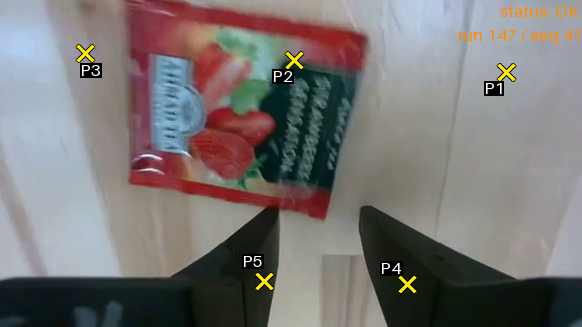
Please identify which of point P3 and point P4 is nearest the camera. point P4
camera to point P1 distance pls 9.0 centimeters
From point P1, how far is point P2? 6.6 centimeters
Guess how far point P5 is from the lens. 7.7 centimeters
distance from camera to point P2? 9.2 centimeters
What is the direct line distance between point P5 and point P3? 9.5 centimeters
